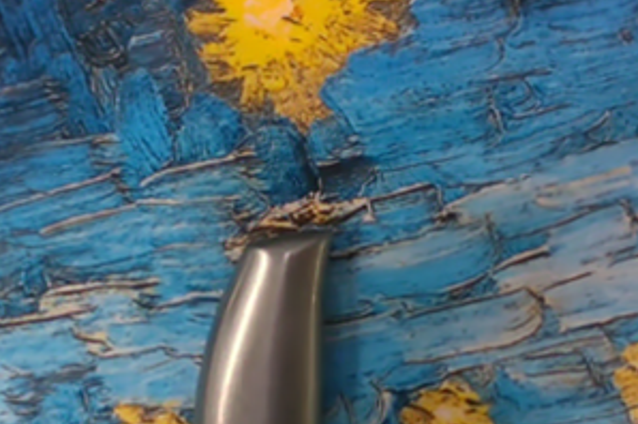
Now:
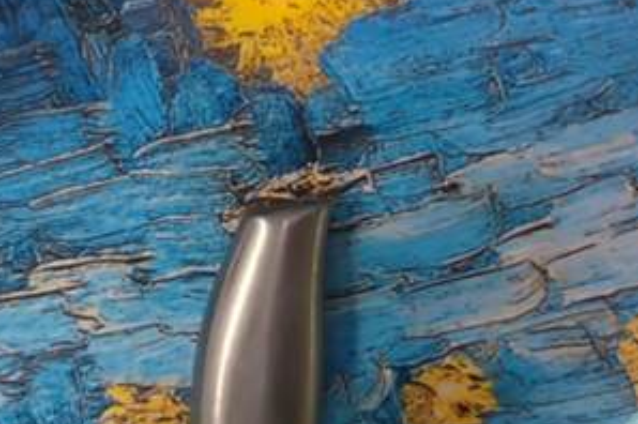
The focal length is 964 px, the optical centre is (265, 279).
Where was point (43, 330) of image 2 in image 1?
[54, 353]
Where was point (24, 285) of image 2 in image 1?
[35, 310]
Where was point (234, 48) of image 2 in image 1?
[238, 81]
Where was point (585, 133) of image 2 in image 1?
[582, 165]
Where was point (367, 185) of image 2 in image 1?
[366, 214]
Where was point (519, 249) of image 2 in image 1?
[516, 277]
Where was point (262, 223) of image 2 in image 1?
[264, 252]
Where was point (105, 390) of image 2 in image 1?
[113, 410]
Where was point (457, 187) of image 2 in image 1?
[455, 217]
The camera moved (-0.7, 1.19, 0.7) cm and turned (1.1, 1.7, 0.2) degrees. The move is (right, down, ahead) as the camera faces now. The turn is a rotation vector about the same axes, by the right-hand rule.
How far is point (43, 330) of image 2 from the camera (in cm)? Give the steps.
Same point in image 1: (54, 353)
Lens distortion: small
Corrected for the turn = (54, 353) rotated by (-1.1, -1.7, -0.2) degrees = (24, 373)
Disparity in y = 373 − 330 = 43 px
Pixels from centre = 373 − 279 = 94 px
Depth = (focal length × move down − pixels from centre × move ahead) / disparity = (964 × 1.19 − 94 × 0.7) / 43 = (1147.16 − 65.8) / 43 = 1081.36 / 43 = 25.1 cm
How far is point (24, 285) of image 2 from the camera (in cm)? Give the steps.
Same point in image 1: (35, 310)
Lens distortion: small
Corrected for the turn = (35, 310) rotated by (-1.1, -1.7, -0.2) degrees = (4, 330)
Disparity in y = 330 − 285 = 45 px
Pixels from centre = 330 − 279 = 51 px
Depth = (focal length × move down − pixels from centre × move ahead) / disparity = (964 × 1.19 − 51 × 0.7) / 45 = (1147.16 − 35.7) / 45 = 1111.46 / 45 = 24.7 cm
